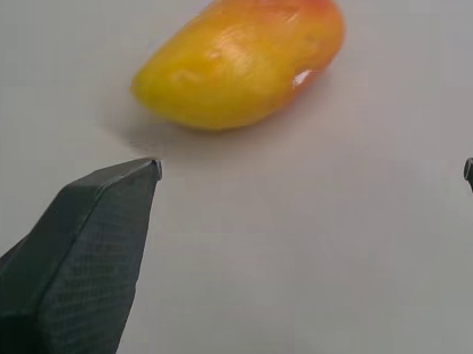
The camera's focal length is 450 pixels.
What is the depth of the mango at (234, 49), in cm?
20.5
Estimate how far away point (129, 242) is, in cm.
8.3
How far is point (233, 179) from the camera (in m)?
0.203
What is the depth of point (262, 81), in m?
0.199
